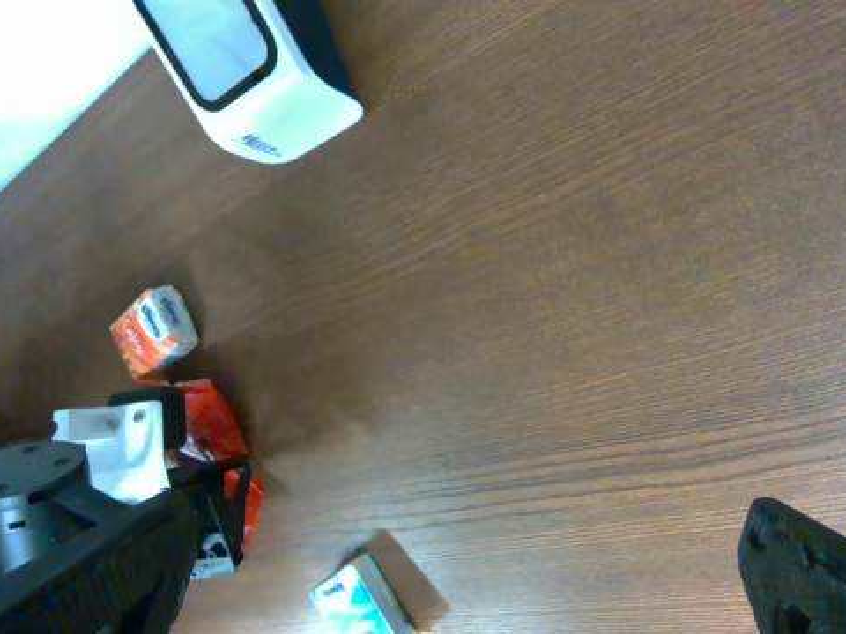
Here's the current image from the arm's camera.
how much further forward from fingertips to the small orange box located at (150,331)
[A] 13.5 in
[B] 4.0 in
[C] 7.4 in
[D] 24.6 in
[A] 13.5 in
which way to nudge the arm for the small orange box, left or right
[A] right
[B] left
[B] left
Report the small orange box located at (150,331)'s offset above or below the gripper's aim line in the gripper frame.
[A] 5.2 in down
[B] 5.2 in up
[A] 5.2 in down
